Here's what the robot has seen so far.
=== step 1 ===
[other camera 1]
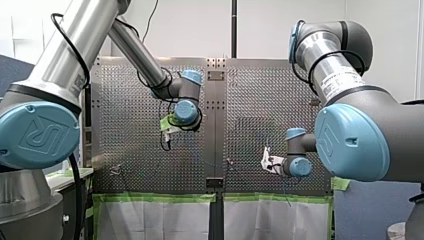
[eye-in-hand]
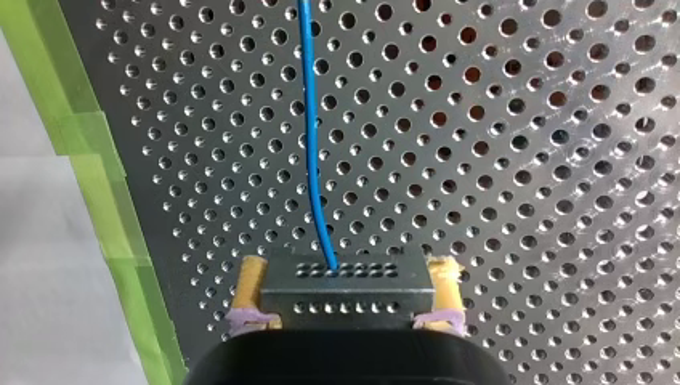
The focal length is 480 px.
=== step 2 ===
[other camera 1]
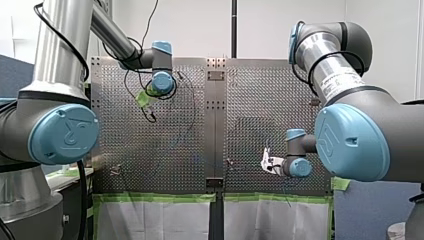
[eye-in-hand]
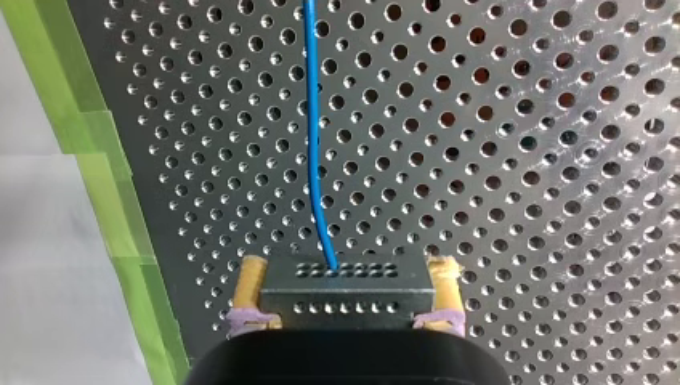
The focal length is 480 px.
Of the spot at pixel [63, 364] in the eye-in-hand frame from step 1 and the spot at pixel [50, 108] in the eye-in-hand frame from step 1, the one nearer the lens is the spot at pixel [50, 108] in the eye-in-hand frame from step 1.
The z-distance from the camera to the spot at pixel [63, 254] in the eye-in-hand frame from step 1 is 38 centimeters.
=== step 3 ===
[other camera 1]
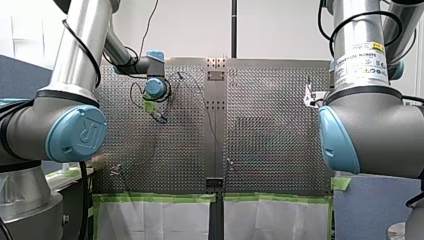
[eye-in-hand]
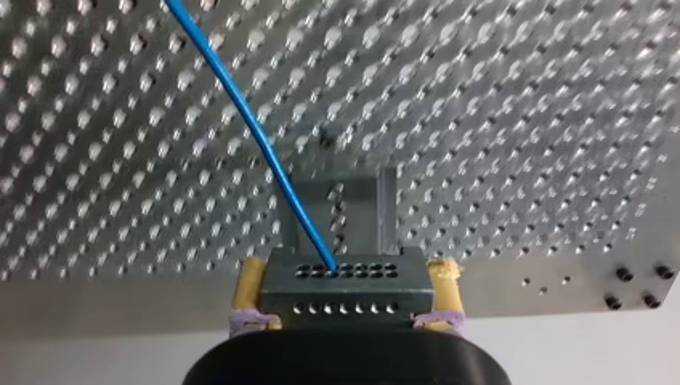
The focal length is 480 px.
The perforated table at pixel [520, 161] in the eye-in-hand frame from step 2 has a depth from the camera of 27 centimeters.
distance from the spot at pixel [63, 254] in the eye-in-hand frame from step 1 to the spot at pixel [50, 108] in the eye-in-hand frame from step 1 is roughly 12 centimeters
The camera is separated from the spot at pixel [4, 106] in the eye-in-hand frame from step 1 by 34 centimeters.
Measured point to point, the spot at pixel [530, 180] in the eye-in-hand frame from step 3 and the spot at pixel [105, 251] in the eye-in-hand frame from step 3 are 28 centimeters apart.
